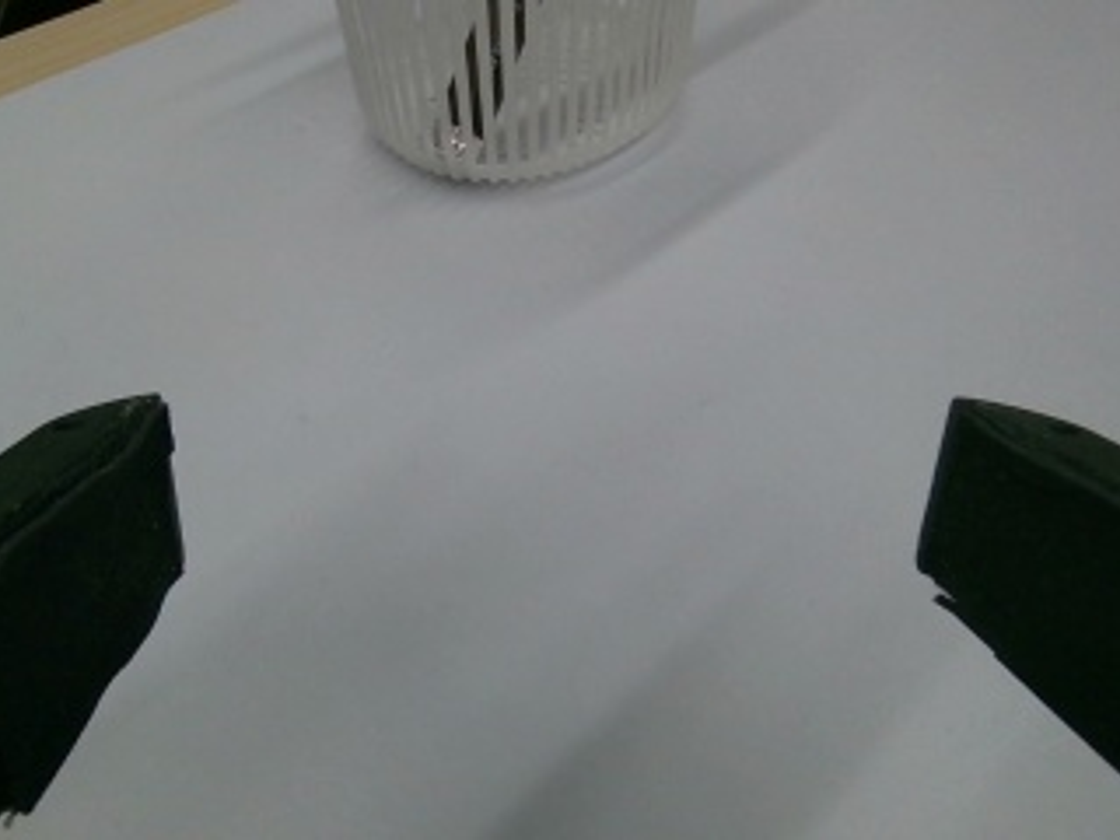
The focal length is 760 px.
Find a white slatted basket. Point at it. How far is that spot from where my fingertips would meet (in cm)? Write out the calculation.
Where the fingertips would meet: pixel (565, 433), depth ≈ 11.2 cm
White slatted basket: pixel (509, 85), depth ≈ 23.1 cm
Ahead = object depth − fingertip depth = 23.1 − 11.2 = 11.9 cm
Right of the fingertips ≈ -0.6 cm
Down from the fingertips ≈ -10.4 cm
Distance = √(ahead² + right² + down²) = √(11.9² + (-0.6)² + (-10.4)²) = 15.8 cm
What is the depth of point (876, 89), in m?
0.30
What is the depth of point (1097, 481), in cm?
7.1
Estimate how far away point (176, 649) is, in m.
0.17
